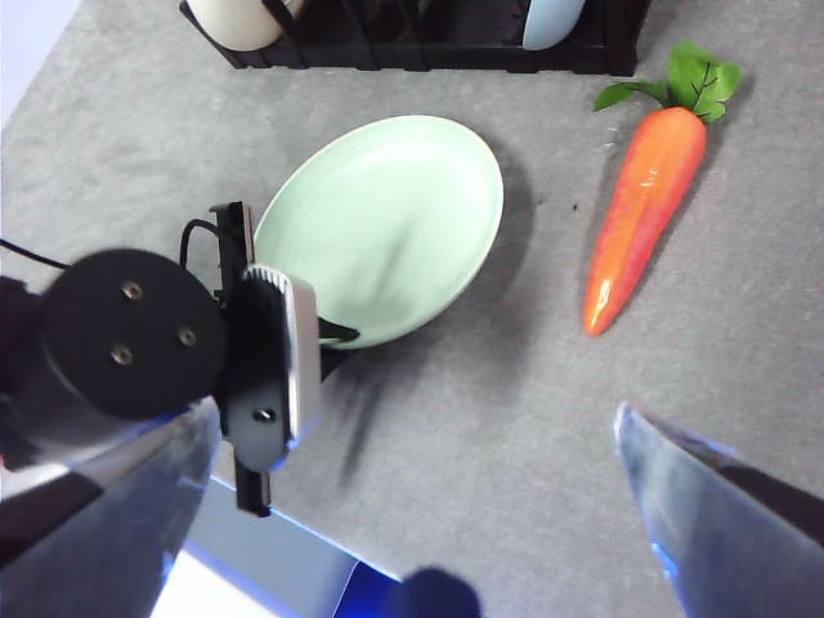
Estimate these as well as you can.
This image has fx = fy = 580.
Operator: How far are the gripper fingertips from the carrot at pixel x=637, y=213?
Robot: 25cm
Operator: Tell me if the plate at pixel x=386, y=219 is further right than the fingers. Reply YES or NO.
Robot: NO
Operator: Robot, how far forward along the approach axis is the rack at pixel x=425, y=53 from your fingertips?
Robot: 39cm
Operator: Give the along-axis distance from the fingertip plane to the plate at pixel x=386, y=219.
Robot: 32cm
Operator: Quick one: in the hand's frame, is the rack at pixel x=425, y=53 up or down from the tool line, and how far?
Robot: 9cm up
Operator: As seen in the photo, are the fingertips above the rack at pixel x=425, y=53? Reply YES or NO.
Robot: NO
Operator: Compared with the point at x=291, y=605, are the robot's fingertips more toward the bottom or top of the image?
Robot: top
